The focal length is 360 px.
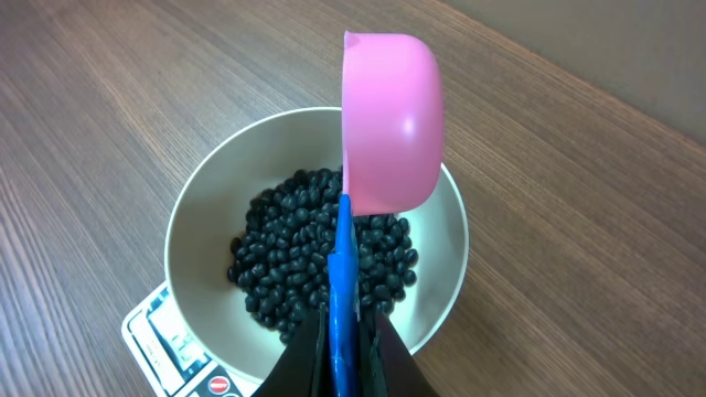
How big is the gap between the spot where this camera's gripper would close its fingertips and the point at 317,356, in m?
0.027

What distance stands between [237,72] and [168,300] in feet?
0.845

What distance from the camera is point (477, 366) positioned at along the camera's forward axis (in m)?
0.253

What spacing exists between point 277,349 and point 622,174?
32.5cm

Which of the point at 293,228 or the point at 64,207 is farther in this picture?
the point at 64,207

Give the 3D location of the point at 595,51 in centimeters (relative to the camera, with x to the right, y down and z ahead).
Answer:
(24.3, -14.5, 35.1)

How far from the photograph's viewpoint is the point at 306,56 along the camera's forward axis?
408mm

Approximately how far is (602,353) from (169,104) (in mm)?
452

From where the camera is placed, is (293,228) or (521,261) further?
(521,261)

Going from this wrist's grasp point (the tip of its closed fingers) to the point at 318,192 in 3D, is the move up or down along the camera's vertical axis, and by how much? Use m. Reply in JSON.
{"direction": "up", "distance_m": 0.039}

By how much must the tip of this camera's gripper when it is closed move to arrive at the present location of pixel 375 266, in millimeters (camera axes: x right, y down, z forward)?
(17, 10, 140)

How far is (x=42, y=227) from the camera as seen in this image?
0.326 metres

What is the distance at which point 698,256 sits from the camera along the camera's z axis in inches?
11.02

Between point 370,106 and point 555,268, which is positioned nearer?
point 370,106

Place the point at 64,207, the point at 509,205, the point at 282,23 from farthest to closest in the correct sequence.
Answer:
the point at 282,23 → the point at 64,207 → the point at 509,205

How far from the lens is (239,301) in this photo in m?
0.236

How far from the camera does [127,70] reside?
0.415m

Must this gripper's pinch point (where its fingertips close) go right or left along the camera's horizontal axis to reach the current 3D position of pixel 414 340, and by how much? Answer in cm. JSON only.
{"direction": "right", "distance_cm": 3.3}

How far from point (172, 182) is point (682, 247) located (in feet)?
1.450

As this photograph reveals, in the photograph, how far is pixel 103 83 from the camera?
40.8cm

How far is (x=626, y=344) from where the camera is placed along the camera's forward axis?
254mm

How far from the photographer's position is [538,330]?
26.2 cm

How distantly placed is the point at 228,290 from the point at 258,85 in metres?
0.242

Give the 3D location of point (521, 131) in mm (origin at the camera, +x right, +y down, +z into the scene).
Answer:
(166, -64, 344)

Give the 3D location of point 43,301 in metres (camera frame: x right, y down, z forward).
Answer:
(-0.254, 0.086, 0.294)

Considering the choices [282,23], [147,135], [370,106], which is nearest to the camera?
[370,106]

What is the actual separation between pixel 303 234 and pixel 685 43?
35.0 centimetres
